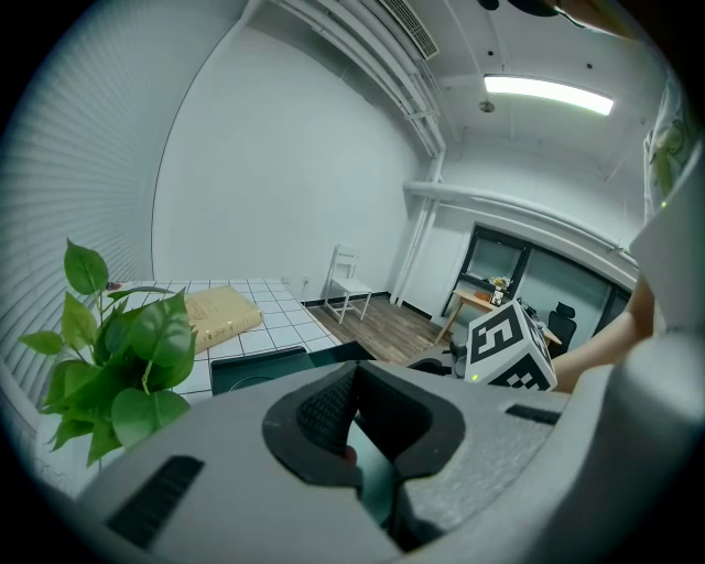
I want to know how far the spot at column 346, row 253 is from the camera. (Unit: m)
approx. 2.15 m
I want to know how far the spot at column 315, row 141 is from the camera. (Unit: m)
approx. 1.28 m
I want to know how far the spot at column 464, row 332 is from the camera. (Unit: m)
approx. 2.42 m
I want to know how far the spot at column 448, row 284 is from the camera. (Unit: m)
approx. 2.57 m
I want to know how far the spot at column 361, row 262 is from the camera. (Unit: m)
approx. 2.46 m
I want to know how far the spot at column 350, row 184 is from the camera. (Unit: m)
approx. 1.78 m
